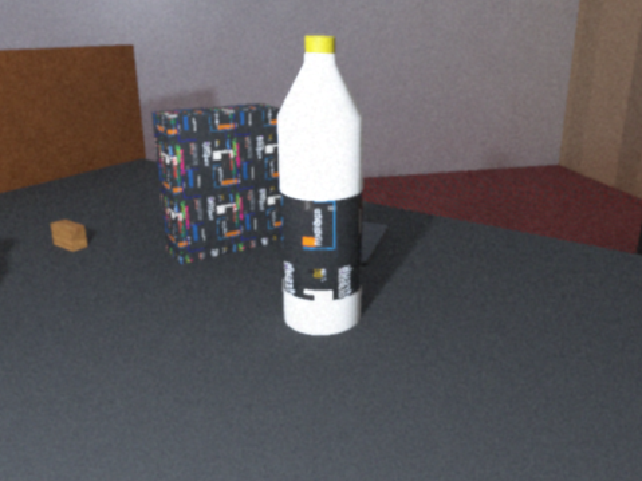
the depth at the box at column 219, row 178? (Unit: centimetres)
82.0 cm
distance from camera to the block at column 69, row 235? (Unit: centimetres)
87.3 cm
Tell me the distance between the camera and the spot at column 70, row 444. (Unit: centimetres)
50.4 cm
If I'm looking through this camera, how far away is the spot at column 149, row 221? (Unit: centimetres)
99.2 cm
